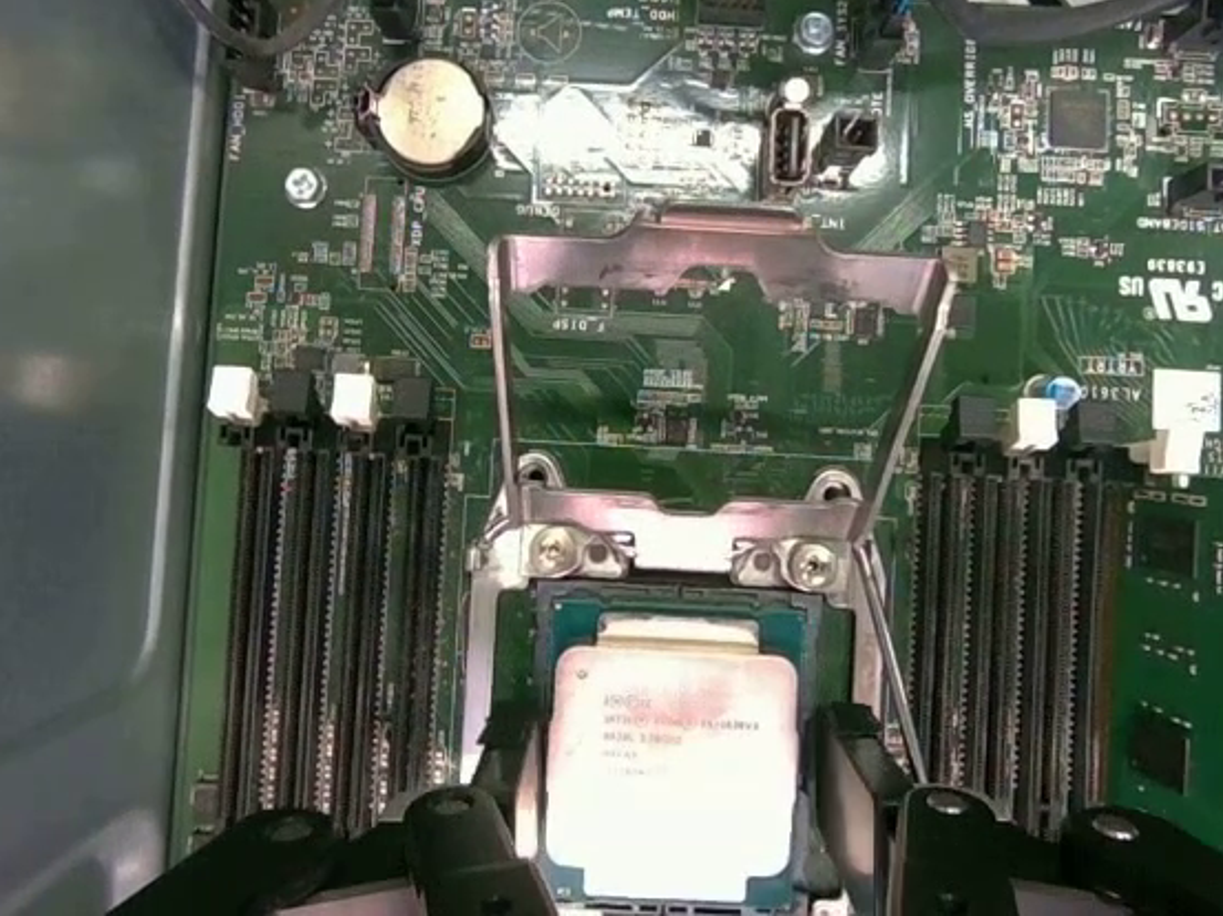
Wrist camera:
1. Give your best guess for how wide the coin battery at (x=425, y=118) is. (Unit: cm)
2.2
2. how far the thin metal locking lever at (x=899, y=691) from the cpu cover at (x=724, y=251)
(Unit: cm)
8.7
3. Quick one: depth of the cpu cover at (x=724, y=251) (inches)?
6.5
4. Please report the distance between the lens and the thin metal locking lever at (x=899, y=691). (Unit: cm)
15.9
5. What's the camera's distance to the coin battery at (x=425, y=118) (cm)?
16.0
